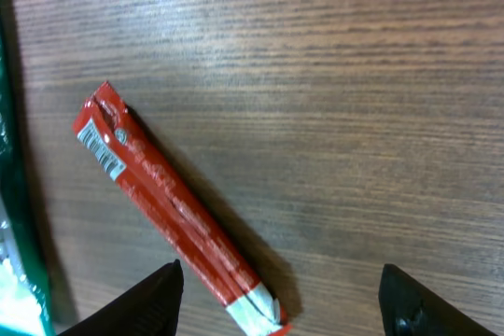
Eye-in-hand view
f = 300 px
Suppose the image were accidentally flipped left-to-right. On which side of centre would the red packet at (106,129) then be, right or left?
right
If only the left half of the picture were kept, would the barcode be cropped out?
no
For a viewer looking at a mirror reflection of this photo, which item sits on the right-hand side, the red packet at (106,129) or the green pack?
the green pack
If pixels are streamed from the bottom row upward, does the red packet at (106,129) arrive after the green pack?
yes
